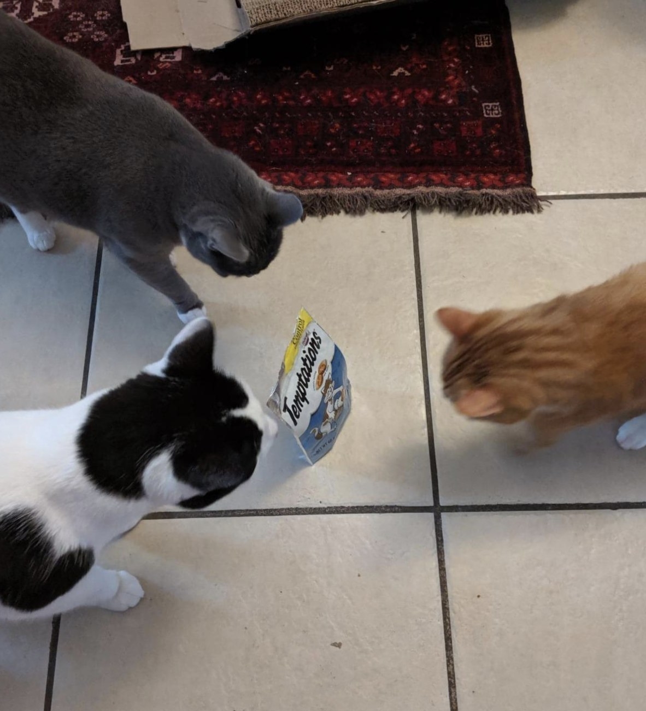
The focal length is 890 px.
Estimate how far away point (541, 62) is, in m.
1.145
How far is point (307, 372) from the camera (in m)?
0.853
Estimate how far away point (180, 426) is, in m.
0.729
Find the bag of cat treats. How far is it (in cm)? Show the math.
Pixel: (312, 388)
Edge pixels: (304, 308), (315, 461)
Apparent size = √((315 - 304)² + (461 - 308)²) = 153 px
Actual size ≈ 15.0 cm
Distance = focal length × actual size / apparent size = 890 × 15.0 / 153 = 87.3 cm
